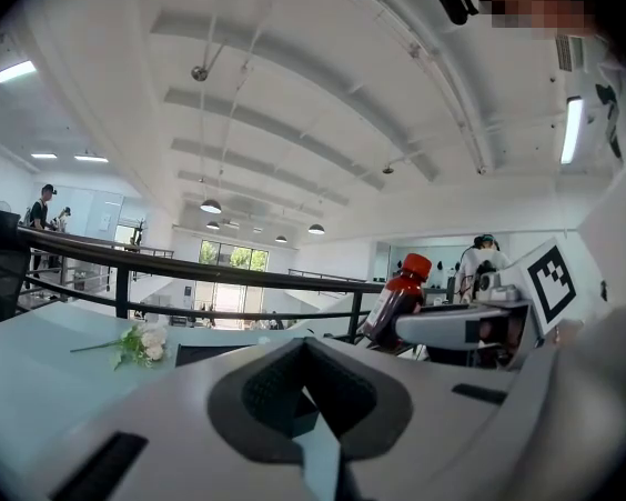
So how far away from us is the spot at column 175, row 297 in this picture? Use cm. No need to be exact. About 558 centimetres
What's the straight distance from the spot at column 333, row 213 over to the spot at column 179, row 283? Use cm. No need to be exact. About 707 centimetres
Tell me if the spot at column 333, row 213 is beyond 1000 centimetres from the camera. No
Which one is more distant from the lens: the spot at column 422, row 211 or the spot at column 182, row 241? The spot at column 182, row 241
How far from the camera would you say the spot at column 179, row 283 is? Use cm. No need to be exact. About 580 centimetres
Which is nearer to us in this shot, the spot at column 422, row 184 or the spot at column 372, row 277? The spot at column 422, row 184
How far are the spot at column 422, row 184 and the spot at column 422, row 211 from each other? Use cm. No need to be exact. About 76 centimetres
